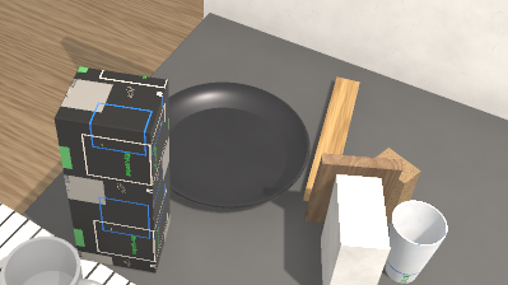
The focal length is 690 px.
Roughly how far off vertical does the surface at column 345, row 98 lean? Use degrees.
90°.
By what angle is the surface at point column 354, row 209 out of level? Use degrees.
0°.
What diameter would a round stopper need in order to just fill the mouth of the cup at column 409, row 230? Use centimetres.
5.2cm.
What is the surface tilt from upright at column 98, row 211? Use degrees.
0°.
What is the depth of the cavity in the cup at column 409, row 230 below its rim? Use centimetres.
8.2cm.
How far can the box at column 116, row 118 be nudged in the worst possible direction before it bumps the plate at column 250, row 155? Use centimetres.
2.2cm.
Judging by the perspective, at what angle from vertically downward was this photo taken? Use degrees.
42°.
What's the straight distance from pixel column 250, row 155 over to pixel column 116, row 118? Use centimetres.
29.7cm.
